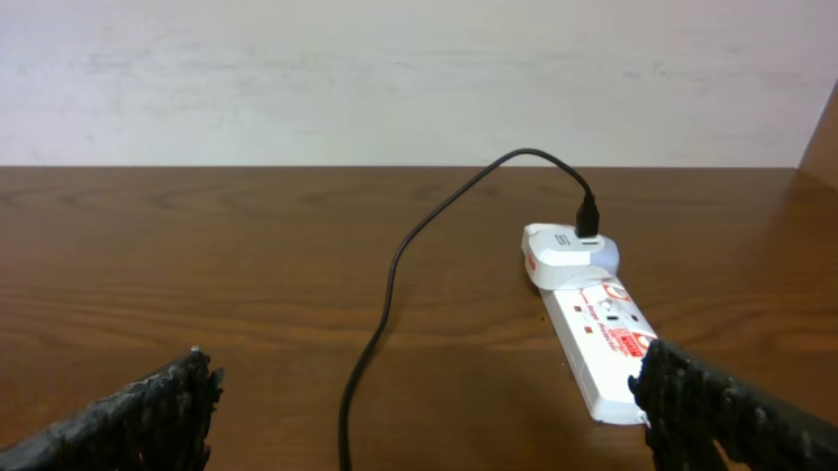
Aligning the TCP with the white adapter at pixel column 604, row 329 requires a shift to the right.
